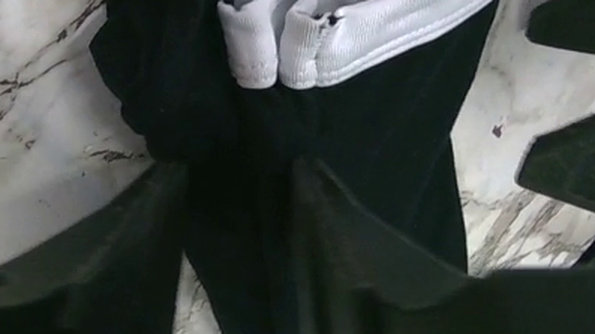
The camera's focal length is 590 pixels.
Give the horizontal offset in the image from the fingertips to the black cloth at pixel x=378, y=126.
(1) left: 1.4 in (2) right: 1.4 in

2

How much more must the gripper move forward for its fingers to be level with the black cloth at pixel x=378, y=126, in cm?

1.2 cm

